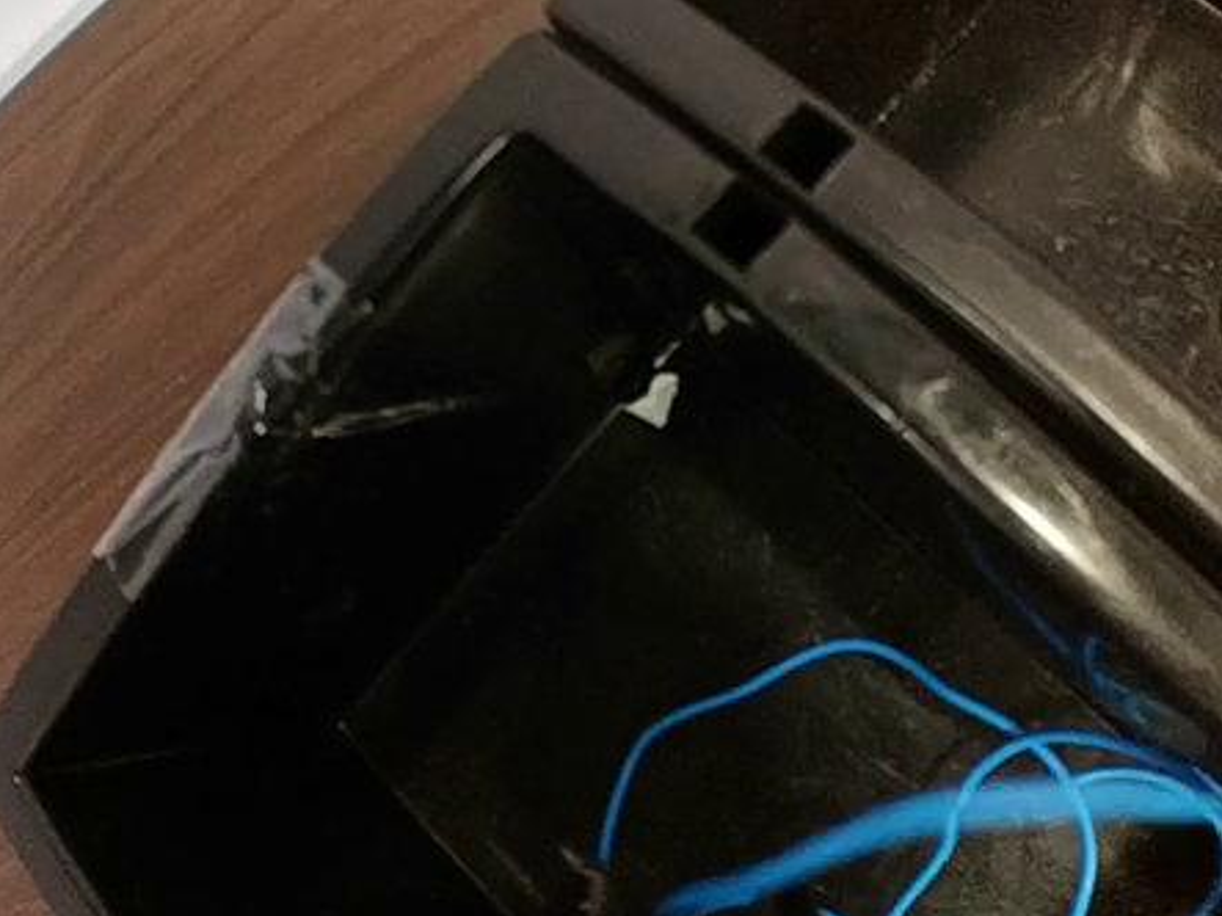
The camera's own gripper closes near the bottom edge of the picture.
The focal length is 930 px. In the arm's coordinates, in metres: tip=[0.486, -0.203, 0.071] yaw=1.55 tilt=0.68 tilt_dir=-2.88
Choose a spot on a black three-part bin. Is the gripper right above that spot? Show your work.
Black three-part bin: pixel (977, 255)
Going straight down, the gripper lands at: (757, 812)
Error right in the image ≈ 0.031 m
Error up in the image ≈ 0.063 m
Image right, in the arm's axes = (cos(yaw), sin(yaw)) = (cos(1.55), sin(1.55)) = (0.021, 1.000)
Image up, in the arm's axes = (-sin(yaw), cos(yaw)) = (-1.000, 0.021)
Move = error right × image right + error up × image up = 0.031 × (0.021, 1.000) + 0.063 × (-1.000, 0.021) = (-0.062, 0.032) m
Goal = tip + move = (0.486, -0.203) + (-0.062, 0.032) = (0.424, -0.171) m
Distance to move = √((-0.062)² + 0.032²) = 0.070 m
Lined up (within 0.02 m)? 0.070 ≥ 0.02, so no
